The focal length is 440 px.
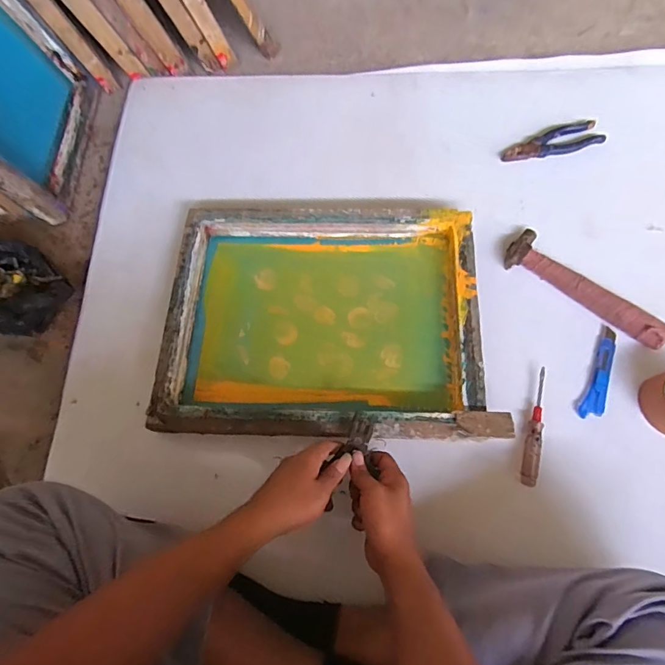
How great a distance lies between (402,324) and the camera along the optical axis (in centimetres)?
67.3

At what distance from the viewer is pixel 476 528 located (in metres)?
0.591

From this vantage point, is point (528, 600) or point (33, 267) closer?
point (528, 600)

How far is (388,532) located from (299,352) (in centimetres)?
29.0

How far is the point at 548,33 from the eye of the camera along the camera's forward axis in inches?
37.35

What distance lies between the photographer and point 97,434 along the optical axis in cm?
62.4

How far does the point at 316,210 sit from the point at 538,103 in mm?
473

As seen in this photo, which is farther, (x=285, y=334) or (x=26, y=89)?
(x=26, y=89)

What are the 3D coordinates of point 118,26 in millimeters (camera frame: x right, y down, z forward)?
(-379, -541, 777)

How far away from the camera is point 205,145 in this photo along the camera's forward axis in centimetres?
81.4

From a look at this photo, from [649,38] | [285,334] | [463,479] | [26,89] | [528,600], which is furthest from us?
[649,38]

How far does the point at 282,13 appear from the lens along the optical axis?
0.946 meters

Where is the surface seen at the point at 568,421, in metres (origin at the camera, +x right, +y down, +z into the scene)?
(0.333, 0.126, 0.620)

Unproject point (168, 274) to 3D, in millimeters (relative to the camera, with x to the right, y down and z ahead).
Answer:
(-255, -90, 682)

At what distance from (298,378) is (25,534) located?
1.198ft

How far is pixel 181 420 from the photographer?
22.83 inches

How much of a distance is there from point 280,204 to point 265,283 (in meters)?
0.136

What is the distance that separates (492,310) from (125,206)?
647 millimetres

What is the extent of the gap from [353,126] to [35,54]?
0.616m

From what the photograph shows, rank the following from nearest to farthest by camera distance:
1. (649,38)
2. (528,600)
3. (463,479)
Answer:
(528,600)
(463,479)
(649,38)

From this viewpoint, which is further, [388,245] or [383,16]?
[383,16]

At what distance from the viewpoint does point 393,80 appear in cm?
82.9

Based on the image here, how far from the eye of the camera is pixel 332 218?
0.703 m
